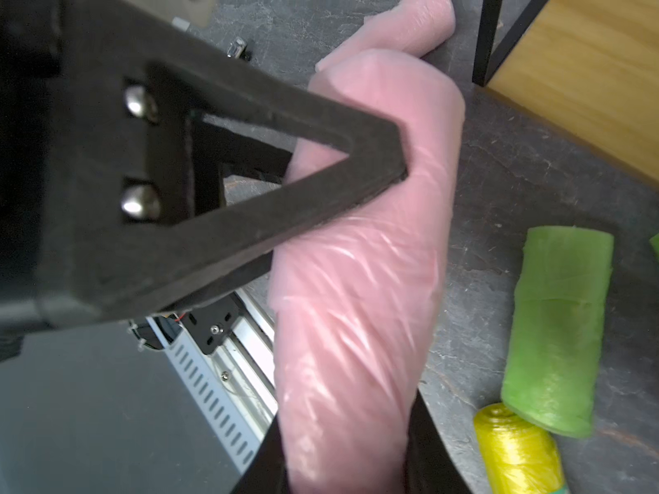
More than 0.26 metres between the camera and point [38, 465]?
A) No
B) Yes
B) Yes
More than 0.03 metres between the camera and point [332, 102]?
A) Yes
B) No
A) Yes
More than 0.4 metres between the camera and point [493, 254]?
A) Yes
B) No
B) No
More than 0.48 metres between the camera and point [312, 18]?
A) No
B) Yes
A) No
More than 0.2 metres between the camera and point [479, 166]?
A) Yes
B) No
A) Yes
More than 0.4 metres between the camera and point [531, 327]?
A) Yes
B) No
B) No
